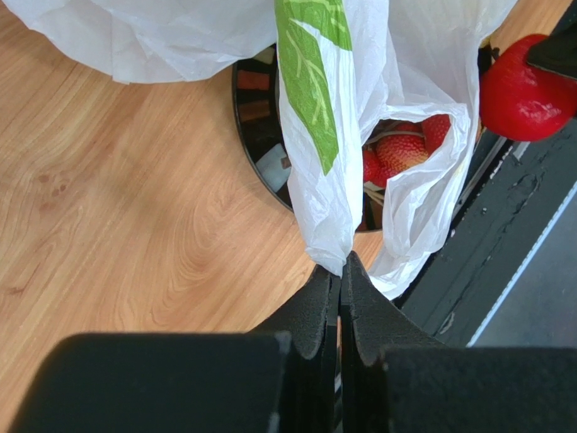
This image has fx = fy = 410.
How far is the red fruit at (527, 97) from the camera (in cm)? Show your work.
Actual span: about 6.8 cm
Endpoints: (498, 58), (554, 132)
Span in pixels = sqrt((554 - 498)^2 + (132 - 58)^2) = 93 px
Depth = focal length * actual span / span in pixels = 410 * 6.8 / 93 = 30.0 cm
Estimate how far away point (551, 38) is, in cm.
27.0
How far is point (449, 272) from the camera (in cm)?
43.5
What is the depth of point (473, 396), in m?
0.031
